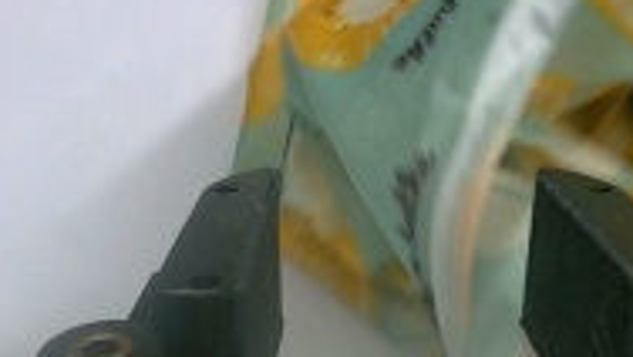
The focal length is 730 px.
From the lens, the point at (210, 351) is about 81 mm away.
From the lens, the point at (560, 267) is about 96 mm away.
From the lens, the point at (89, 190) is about 200 mm away.
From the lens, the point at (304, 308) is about 190 mm away.
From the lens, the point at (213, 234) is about 95 mm away.
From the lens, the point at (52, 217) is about 194 mm away.
